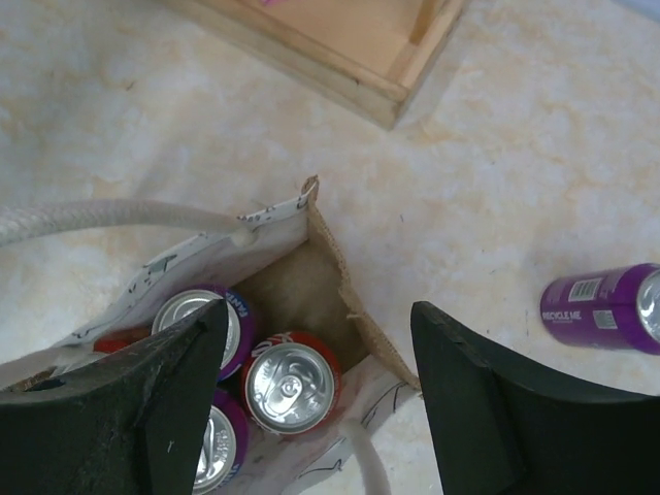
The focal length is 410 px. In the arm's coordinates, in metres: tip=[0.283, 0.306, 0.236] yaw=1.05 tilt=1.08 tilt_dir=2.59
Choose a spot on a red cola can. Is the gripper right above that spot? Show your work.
Red cola can: pixel (292, 373)
Going straight down, the gripper lands at: (310, 324)
Error right in the image ~ -0.013 m
Error up in the image ~ -0.034 m
Image right, in the arm's axes = (cos(yaw), sin(yaw)) = (cos(1.05), sin(1.05)) = (0.498, 0.867)
Image up, in the arm's axes = (-sin(yaw), cos(yaw)) = (-0.867, 0.498)
Move = error right * image right + error up * image up = -0.013 * (0.498, 0.867) + (-0.034) * (-0.867, 0.498) = (0.023, -0.028) m
Goal = tip + move = (0.283, 0.306) + (0.023, -0.028) = (0.306, 0.278) m
Distance to move = sqrt(0.023**2 + (-0.028)**2) = 0.036 m
Lined up (within 0.02 m)? 0.036 >= 0.02, so no
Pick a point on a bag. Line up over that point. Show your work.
Bag: pixel (285, 263)
Going straight down, the gripper lands at: (310, 324)
Error right in the image ~ -0.023 m
Error up in the image ~ 0.055 m
Image right, in the arm's axes = (cos(yaw), sin(yaw)) = (cos(1.05), sin(1.05)) = (0.498, 0.867)
Image up, in the arm's axes = (-sin(yaw), cos(yaw)) = (-0.867, 0.498)
Move = error right * image right + error up * image up = -0.023 * (0.498, 0.867) + 0.055 * (-0.867, 0.498) = (-0.059, 0.007) m
Goal = tip + move = (0.283, 0.306) + (-0.059, 0.007) = (0.224, 0.313) m
Distance to move = sqrt((-0.059)**2 + 0.007**2) = 0.059 m
Lined up to begin with (within 0.02 m)? 0.059 >= 0.02, so no
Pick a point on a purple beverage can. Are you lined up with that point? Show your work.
Purple beverage can: pixel (223, 453)
Going straight down, the gripper lands at: (310, 324)
Error right in the image ~ -0.052 m
Error up in the image ~ -0.080 m
Image right, in the arm's axes = (cos(yaw), sin(yaw)) = (cos(1.05), sin(1.05)) = (0.498, 0.867)
Image up, in the arm's axes = (-sin(yaw), cos(yaw)) = (-0.867, 0.498)
Move = error right * image right + error up * image up = -0.052 * (0.498, 0.867) + (-0.080) * (-0.867, 0.498) = (0.043, -0.085) m
Goal = tip + move = (0.283, 0.306) + (0.043, -0.085) = (0.326, 0.221) m
Distance to move = sqrt(0.043**2 + (-0.085)**2) = 0.095 m
Lined up (within 0.02 m)? 0.095 >= 0.02, so no
